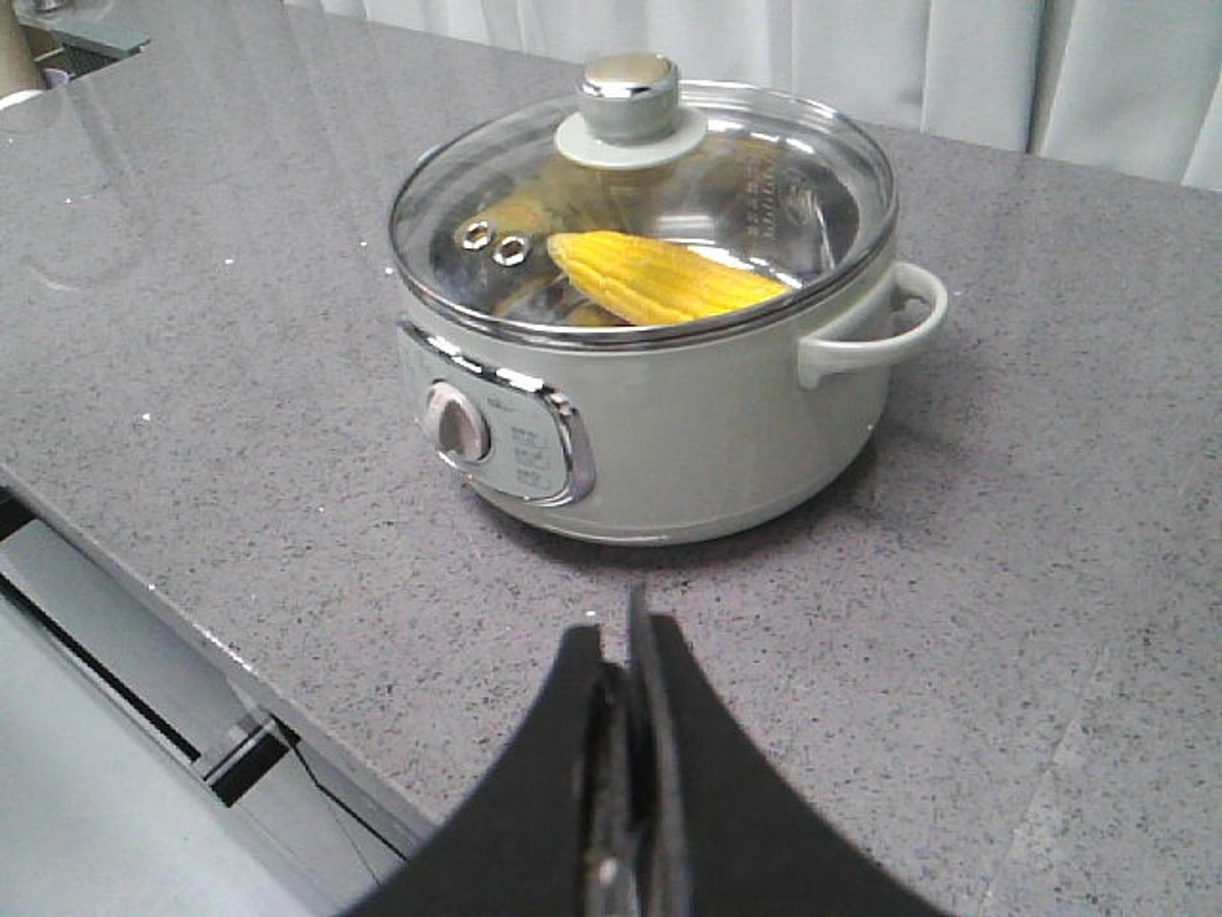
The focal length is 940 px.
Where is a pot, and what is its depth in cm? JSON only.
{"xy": [608, 430], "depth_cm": 38.2}
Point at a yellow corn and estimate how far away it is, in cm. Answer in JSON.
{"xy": [652, 281], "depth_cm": 47.6}
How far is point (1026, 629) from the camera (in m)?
0.406
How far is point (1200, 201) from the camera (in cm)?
64.2
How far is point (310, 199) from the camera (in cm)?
78.1
